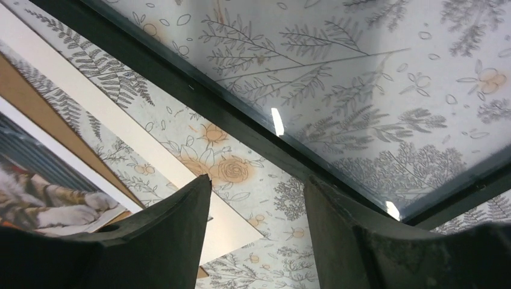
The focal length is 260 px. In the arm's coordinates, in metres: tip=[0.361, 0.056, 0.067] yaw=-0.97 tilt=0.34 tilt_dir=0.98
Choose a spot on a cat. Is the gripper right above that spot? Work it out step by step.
Cat: at (41, 205)
Spot straight below the gripper: (266, 132)
Offset right in the image ≈ -0.246 m
Offset up in the image ≈ -0.106 m
Image right, in the arm's axes = (cos(yaw), sin(yaw)) = (cos(-0.97), sin(-0.97)) = (0.565, -0.825)
Image up, in the arm's axes = (-sin(yaw), cos(yaw)) = (0.825, 0.565)
Move = offset right × image right + offset up × image up = -0.246 × (0.565, -0.825) + (-0.106) × (0.825, 0.565) = (-0.226, 0.143) m
Target = tip + move = (0.361, 0.056) + (-0.226, 0.143) = (0.135, 0.199) m
Length of the move = √((-0.226)² + 0.143²) = 0.267 m
Lined up (within 0.02 m)? 0.267 ≥ 0.02, so no
